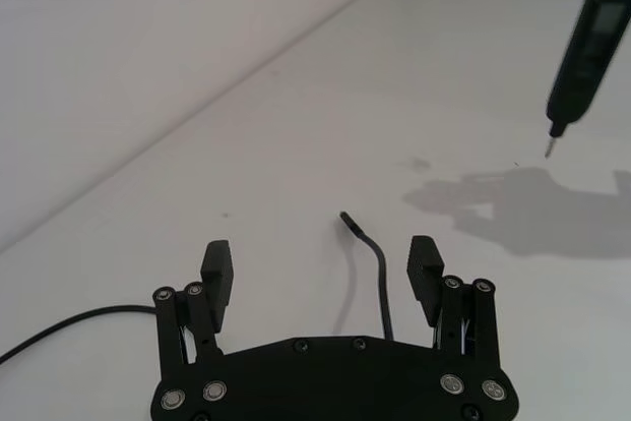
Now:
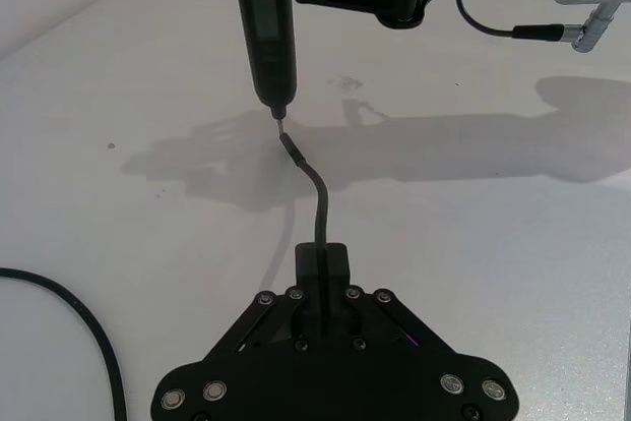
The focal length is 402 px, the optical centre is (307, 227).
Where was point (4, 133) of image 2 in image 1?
[155, 210]
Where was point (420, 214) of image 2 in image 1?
hidden
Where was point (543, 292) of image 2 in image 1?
[611, 369]
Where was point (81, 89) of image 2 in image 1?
[209, 175]
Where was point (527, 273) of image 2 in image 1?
[595, 349]
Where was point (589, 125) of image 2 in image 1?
out of view
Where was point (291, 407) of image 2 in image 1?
on the gripper
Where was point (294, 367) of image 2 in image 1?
on the gripper
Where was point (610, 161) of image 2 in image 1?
out of view
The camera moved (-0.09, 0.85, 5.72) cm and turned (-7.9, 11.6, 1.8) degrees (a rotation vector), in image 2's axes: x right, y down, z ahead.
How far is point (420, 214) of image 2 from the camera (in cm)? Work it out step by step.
Match in image 1: hidden, so can't triangulate
Estimated depth ≈ 26.8 cm
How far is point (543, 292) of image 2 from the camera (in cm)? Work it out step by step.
Match in image 1: (611, 369)
Lens distortion: small
Without the rotation = (611, 369) rotated by (7.9, -11.6, -1.8) degrees = (494, 290)
Parallax in x = 494 - 543 = -49 px
Pixels from centre = 494 - 307 = 187 px
Depth = (focal length * move right - pixels from centre * move ahead) / parallax = (402 * (-0.09) - 187 * 5.72) / (-49) = (-36.18 - 1069.64) / (-49) = -1105.82 / (-49) = 22.6 cm
